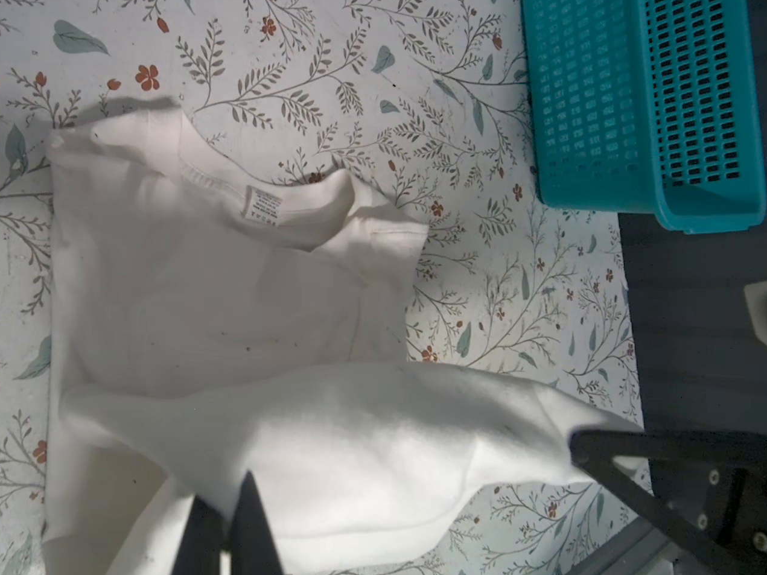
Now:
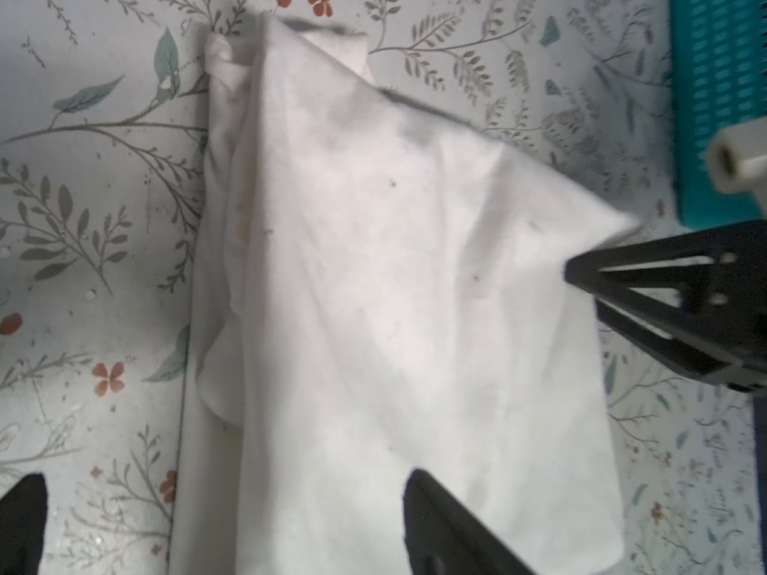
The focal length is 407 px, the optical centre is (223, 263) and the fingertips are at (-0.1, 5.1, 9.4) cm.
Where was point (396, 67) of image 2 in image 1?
[223, 117]
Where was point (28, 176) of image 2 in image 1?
out of view
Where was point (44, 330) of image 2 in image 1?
out of view
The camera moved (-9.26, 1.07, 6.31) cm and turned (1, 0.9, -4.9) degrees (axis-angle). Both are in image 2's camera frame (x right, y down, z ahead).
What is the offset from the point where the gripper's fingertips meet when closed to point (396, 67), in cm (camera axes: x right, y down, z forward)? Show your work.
Match in image 1: (223, 117)
Lens distortion: small
With the camera's turn undone = (223, 117) rotated by (-1, -0.9, 4.9) degrees = (229, 125)
Disparity in x = 229 − 396 = -167 px
Pixels from centre = 229 − 223 = 6 px
Depth = (focal length × move right − pixels from centre × move ahead) / disparity = (407 × (-9.26) − 6 × 6.31) / (-167) = (-3768.82 − 37.86) / (-167) = -3806.68 / (-167) = 22.8 cm
Right of the camera ≈ 9.7 cm
Down from the camera ≈ -10.3 cm
Offset = (right, down, depth) − fingertips = (9.7, -10.3, 22.8) − (-0.1, 5.1, 9.4) = (9.8, -15.4, 13.4) cm
Is that point where the fingertips would close? no
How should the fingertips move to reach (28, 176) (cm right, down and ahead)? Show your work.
Match in image 1: out of view, so can't triangulate
Depth ≈ 14.2 cm
Right of the camera ≈ -6.8 cm
Down from the camera ≈ -2.8 cm
Offset = (right, down, depth) − fingertips = (-6.8, -2.8, 14.2) − (-0.1, 5.1, 9.4) = (-6.7, -7.9, 4.8) cm
Is that point where the fingertips would close? no
